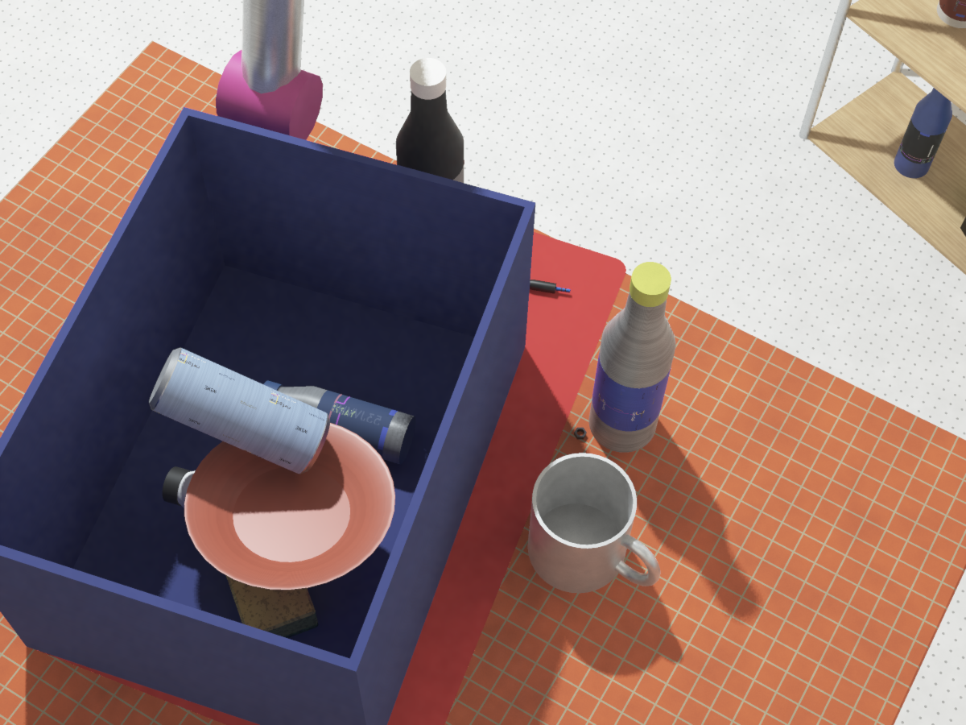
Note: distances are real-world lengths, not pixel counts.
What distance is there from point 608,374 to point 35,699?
52.8 cm

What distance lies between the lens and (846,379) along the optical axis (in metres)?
2.327

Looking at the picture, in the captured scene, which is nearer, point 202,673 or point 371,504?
point 202,673

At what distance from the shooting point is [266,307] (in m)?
1.369

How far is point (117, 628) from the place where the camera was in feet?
3.514

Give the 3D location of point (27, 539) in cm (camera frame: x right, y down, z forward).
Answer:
(-34.7, 13.5, 113.3)

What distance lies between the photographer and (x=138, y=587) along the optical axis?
1.230 metres

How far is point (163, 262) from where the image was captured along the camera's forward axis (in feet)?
4.072

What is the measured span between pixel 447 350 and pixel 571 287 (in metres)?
0.135

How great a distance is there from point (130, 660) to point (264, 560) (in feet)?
0.415

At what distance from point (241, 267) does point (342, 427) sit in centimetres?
25.3

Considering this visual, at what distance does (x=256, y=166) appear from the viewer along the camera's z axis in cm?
123.5

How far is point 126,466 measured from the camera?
1286 mm

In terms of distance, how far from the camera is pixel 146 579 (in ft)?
4.047

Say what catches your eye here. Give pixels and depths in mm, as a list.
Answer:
- plug [546, 287]: 1377 mm
- plate [290, 512]: 1173 mm

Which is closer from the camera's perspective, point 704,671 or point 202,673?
point 202,673

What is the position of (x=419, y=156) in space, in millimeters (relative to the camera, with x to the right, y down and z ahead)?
(-54, -176, 1274)

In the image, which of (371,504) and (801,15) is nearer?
(371,504)
